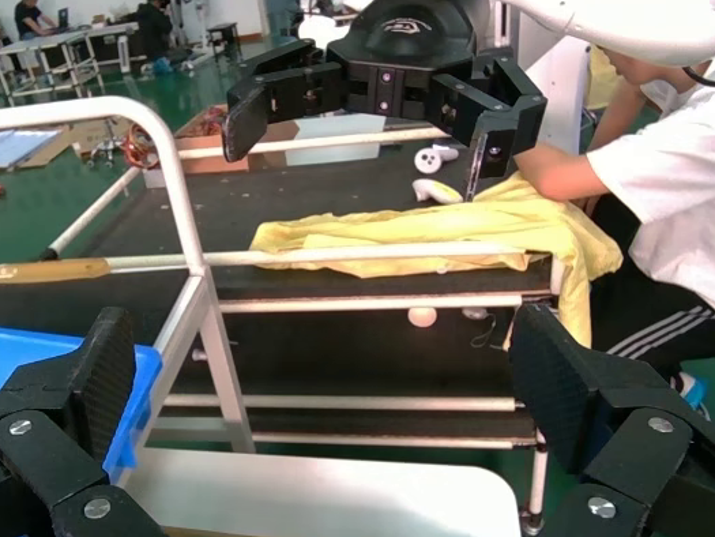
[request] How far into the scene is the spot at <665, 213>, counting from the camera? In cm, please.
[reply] 131 centimetres
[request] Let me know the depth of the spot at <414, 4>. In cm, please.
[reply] 34 centimetres
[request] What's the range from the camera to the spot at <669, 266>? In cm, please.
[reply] 148 centimetres
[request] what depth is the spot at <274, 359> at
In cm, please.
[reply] 156 centimetres
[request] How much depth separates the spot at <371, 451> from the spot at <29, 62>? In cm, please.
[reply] 392 centimetres
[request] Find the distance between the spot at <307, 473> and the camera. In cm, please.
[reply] 75 centimetres
